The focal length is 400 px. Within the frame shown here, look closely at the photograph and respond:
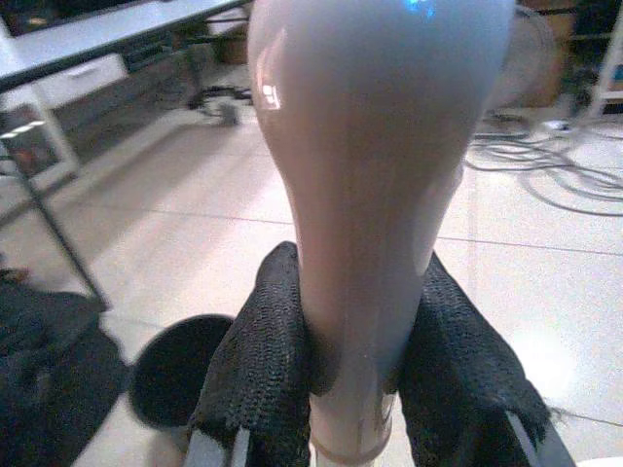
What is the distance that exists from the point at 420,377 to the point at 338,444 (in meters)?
0.04

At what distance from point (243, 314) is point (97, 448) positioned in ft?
3.15

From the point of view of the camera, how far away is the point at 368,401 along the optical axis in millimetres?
77

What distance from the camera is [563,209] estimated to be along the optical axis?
1.23 metres

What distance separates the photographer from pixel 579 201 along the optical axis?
4.111 feet

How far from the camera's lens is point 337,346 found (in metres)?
0.07

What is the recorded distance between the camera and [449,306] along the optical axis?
2.63 inches

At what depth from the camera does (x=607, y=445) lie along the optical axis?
2.353 feet

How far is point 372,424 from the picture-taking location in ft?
0.28

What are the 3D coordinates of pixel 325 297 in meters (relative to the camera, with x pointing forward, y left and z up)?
(0.060, -0.002, -0.009)

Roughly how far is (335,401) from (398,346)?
0.02 metres

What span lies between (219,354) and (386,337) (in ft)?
0.09

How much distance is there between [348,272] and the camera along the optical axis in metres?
0.06

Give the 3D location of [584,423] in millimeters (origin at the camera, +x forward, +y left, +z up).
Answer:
(748, -508, -355)

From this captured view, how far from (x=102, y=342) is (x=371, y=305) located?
0.96m

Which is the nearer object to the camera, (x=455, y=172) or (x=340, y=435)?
(x=455, y=172)

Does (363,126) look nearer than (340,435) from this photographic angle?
Yes

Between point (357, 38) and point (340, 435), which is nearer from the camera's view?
point (357, 38)

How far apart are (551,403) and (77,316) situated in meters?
0.97

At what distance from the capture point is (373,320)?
61 millimetres

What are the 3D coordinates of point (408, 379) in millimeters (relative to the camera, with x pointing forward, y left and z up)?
(70, -16, -25)
